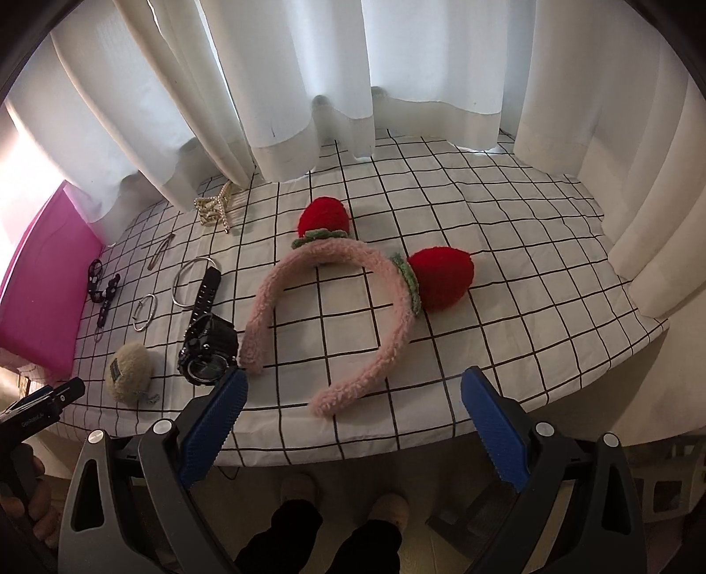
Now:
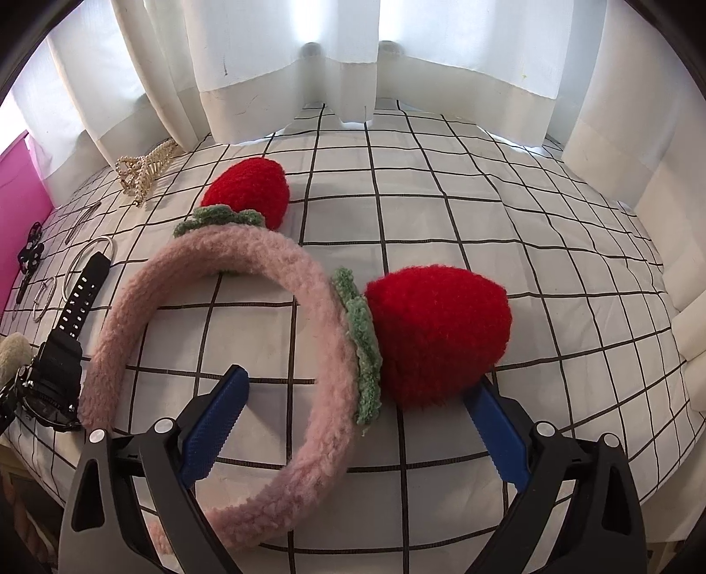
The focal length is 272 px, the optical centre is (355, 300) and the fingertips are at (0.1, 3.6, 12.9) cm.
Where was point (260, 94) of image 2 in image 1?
[298, 146]
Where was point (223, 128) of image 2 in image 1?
[273, 172]
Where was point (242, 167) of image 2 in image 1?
[320, 204]
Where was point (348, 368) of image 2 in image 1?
[406, 290]
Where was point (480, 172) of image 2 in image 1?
[451, 182]
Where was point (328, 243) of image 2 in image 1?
[373, 241]
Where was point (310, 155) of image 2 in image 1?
[343, 187]
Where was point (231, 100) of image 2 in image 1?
[279, 153]
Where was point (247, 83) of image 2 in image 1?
[289, 140]
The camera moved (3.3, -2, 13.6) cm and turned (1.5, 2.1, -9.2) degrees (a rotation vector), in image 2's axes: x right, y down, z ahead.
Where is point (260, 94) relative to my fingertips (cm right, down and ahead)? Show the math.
In image 1: (298, 146)
Lens distortion: too large to triangulate
Depth by eye ≈ 18.4 cm
Right of the camera ≈ -8.7 cm
Down from the camera ≈ -18.8 cm
Offset = (right, down, depth) - fingertips = (-8.7, -18.8, 18.4) - (0.1, 3.6, 12.9) = (-8.8, -22.4, 5.5) cm
Between the fingers? no
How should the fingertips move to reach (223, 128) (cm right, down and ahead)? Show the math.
In image 1: (273, 172)
Lens distortion: too large to triangulate
Depth by eye ≈ 20.3 cm
Right of the camera ≈ -12.9 cm
Down from the camera ≈ -16.8 cm
Offset = (right, down, depth) - fingertips = (-12.9, -16.8, 20.3) - (0.1, 3.6, 12.9) = (-13.0, -20.4, 7.4) cm
Between the fingers? no
